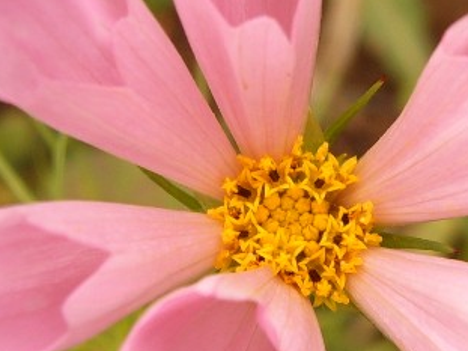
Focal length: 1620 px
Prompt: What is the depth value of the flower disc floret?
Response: 0.14 metres.

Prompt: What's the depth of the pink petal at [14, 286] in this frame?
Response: That's 0.12 metres.

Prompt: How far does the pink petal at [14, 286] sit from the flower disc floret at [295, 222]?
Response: roughly 0.03 metres

